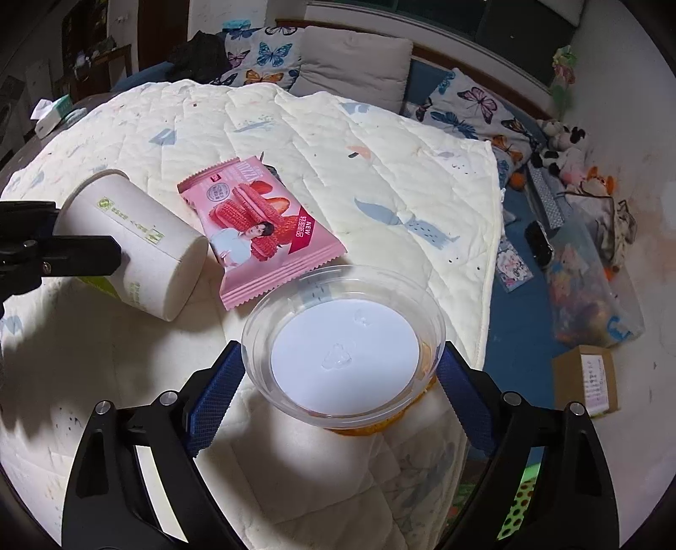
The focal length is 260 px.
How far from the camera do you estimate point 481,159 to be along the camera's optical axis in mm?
280

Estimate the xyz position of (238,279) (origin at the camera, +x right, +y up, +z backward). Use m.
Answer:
(-0.055, -0.004, -0.133)

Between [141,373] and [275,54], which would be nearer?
[141,373]

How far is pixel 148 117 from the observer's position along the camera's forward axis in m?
0.26

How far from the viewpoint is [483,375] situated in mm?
81

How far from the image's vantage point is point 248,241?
14.0 centimetres

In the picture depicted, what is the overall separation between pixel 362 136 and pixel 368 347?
0.842 feet

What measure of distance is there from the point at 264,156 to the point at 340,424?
0.24 metres

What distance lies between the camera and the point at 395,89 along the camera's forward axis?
1.03m

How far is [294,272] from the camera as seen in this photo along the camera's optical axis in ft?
0.48

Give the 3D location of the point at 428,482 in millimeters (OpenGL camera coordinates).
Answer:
(49, -116, -104)

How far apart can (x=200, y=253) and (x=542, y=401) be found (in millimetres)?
737

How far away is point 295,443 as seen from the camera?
0.11m

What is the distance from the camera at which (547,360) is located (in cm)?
50.9

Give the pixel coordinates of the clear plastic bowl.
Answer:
[344, 345]

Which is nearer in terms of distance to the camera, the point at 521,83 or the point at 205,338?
the point at 205,338

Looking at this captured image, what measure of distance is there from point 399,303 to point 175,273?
0.12 meters

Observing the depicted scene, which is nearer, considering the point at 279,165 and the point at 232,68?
the point at 279,165
